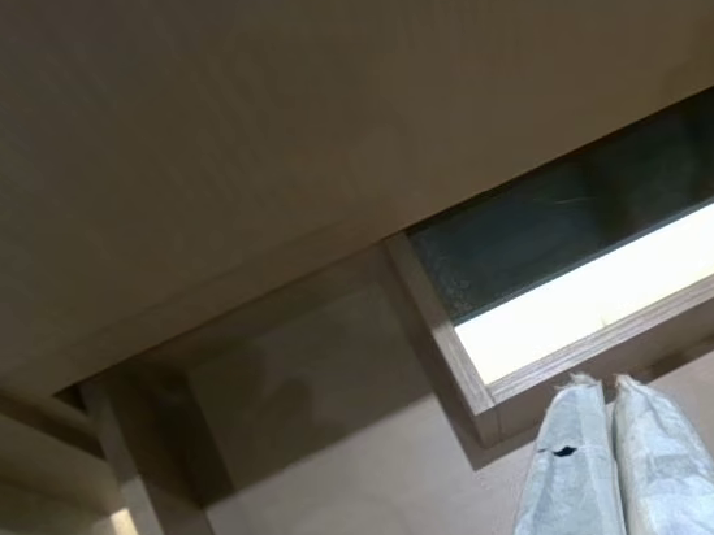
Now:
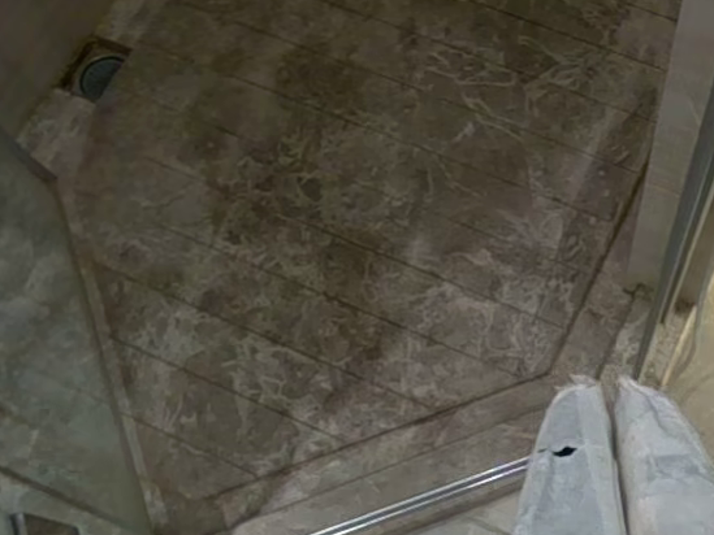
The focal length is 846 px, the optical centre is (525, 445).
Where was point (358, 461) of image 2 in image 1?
hidden
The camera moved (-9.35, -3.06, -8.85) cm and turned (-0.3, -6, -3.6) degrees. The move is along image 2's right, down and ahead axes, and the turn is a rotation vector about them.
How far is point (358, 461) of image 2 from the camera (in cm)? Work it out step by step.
Match in image 1: hidden, so can't triangulate
Estimated depth ≈ 94.8 cm
